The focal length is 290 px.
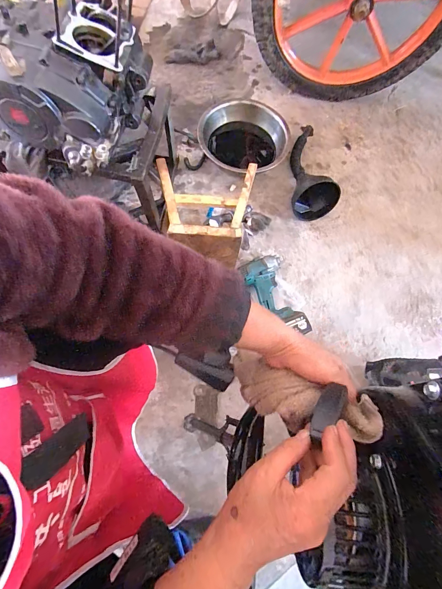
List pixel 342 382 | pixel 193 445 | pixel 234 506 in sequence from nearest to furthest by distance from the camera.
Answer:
pixel 234 506 < pixel 342 382 < pixel 193 445

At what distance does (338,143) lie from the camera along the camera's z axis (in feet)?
3.40

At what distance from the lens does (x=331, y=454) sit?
239 millimetres

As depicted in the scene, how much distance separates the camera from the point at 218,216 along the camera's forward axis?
907 millimetres

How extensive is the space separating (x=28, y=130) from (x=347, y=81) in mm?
1053

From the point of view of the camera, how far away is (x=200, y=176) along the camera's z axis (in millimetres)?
978

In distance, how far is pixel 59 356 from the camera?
0.32 metres

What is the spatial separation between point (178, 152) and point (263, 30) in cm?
44.1

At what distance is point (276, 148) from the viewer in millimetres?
999

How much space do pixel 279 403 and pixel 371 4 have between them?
1.08 m

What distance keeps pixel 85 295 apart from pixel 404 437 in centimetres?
32.7

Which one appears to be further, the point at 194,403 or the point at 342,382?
the point at 194,403

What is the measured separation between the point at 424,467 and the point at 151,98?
0.87 m

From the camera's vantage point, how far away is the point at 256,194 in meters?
0.96

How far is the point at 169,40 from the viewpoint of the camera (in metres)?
1.14

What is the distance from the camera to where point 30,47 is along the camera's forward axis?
497 mm

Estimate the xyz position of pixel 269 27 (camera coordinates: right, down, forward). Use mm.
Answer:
(148, -813, 898)

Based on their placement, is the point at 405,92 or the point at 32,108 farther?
the point at 405,92

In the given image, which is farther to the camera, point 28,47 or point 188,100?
point 188,100

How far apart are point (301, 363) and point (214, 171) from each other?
82.0 centimetres

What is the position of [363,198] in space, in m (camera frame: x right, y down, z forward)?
(0.472, -0.319, 0.979)

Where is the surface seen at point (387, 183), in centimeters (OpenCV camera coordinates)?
(56.9, -38.1, 100.8)

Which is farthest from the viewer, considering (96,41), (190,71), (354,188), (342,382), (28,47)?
(190,71)
